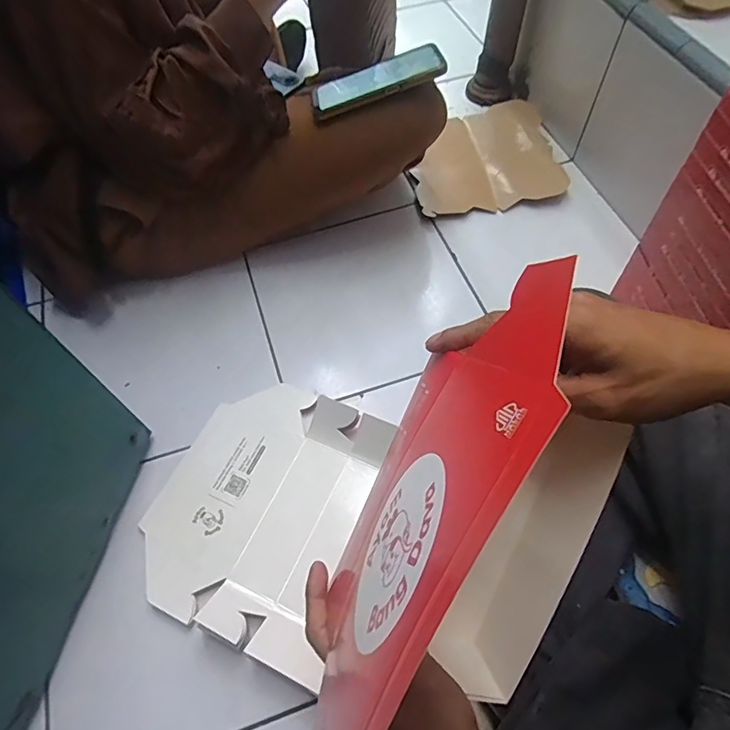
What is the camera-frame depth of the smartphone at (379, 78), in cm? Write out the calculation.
Opposite edges: (313, 107), (444, 57)
Actual size across the view: about 17.2 cm
Size in the image = sqrt((444 - 313)^2 + (107 - 57)^2) = 140 px
Focal length: about 500 px
Distance from the camera = focal length * actual size / size in the image = 500 * 17.2 / 140 = 61.4 cm
